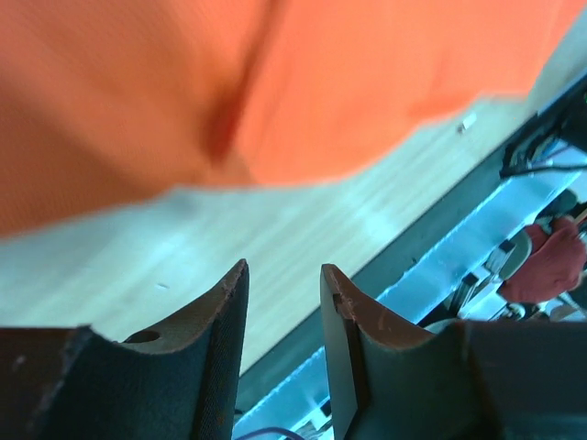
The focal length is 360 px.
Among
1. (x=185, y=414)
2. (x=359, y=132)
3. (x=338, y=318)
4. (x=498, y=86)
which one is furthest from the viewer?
(x=498, y=86)

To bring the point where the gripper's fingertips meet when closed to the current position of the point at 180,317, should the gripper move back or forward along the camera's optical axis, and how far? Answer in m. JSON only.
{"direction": "back", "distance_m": 0.063}

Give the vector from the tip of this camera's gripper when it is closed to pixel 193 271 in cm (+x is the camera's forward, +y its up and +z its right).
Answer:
(4.4, -0.9, -5.1)

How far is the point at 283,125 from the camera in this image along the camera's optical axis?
162 millimetres

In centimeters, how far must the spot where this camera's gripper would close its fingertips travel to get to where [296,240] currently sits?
9.2

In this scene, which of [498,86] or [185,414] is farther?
[498,86]

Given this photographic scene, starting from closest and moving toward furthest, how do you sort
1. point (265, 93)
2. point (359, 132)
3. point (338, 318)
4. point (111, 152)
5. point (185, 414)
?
point (185, 414) → point (338, 318) → point (111, 152) → point (265, 93) → point (359, 132)

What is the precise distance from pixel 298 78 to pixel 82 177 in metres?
0.090

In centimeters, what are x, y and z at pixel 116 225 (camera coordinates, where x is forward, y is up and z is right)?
(14.2, -0.1, -7.1)

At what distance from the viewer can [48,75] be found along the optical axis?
3.75 inches

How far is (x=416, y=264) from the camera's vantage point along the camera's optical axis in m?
0.465

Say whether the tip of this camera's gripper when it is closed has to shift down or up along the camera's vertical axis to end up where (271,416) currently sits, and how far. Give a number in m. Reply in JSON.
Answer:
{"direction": "down", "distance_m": 0.193}

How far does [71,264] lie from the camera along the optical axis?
0.463 ft

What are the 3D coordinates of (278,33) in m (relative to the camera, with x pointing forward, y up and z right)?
(0.129, 0.068, -0.006)

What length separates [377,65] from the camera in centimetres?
17.3

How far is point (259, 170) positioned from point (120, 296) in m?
0.089

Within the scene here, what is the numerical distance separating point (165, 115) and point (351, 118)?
10.1 cm

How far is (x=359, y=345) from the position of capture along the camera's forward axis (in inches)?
2.71

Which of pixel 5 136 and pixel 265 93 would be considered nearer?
pixel 5 136

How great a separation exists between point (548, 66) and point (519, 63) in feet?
0.225

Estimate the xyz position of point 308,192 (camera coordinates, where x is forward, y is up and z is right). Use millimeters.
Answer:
(211, 17, 8)

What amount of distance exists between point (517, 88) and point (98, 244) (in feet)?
1.073

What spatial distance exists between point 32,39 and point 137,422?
94mm

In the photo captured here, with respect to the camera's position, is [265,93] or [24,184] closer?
[24,184]

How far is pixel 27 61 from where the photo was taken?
0.091m

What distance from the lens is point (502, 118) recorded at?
325 millimetres

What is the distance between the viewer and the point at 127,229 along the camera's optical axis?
0.147 meters
